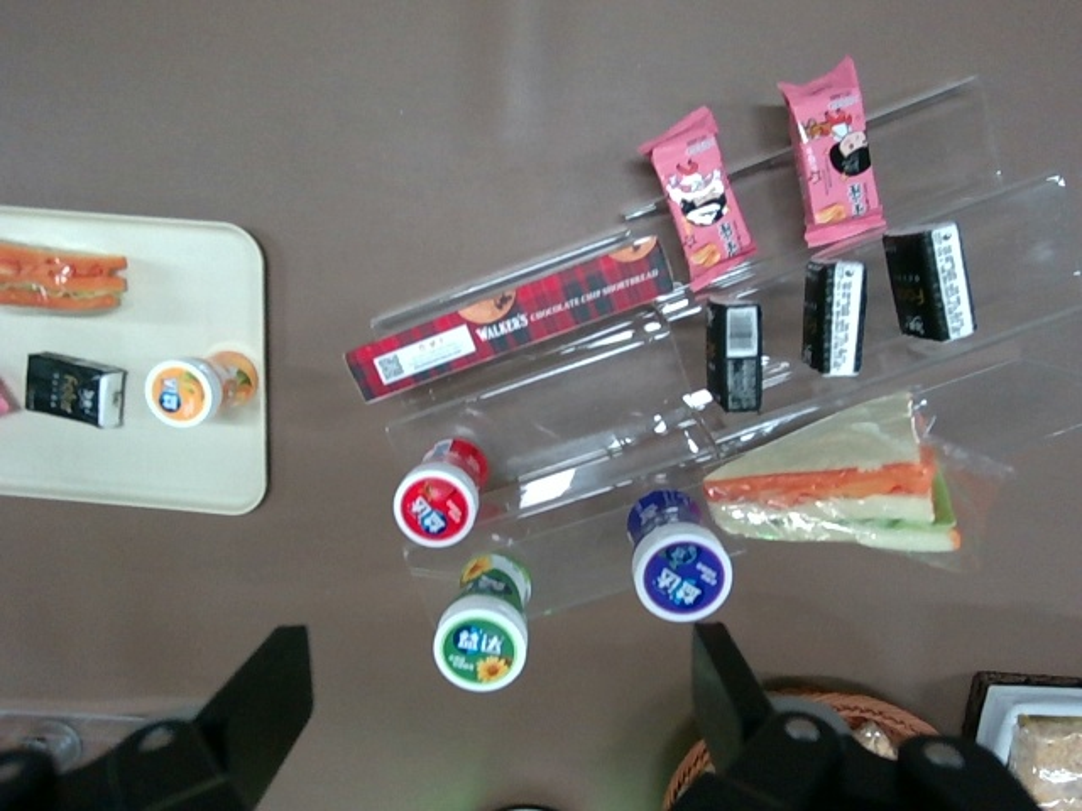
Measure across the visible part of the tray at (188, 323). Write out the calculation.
Actual span ~ 26.8 cm
Opposite edges: (134, 217), (134, 506)
Span in pixels = 506 - 217 = 289 px
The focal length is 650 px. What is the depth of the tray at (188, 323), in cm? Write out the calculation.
Depth = focal length * actual span / span in pixels = 650 * 26.8 / 289 = 60.3 cm
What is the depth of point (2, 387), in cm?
59.7
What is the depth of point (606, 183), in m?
0.542
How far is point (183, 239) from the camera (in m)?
0.564
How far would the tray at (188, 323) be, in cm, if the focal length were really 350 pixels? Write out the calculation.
Depth = focal length * actual span / span in pixels = 350 * 26.8 / 289 = 32.5 cm
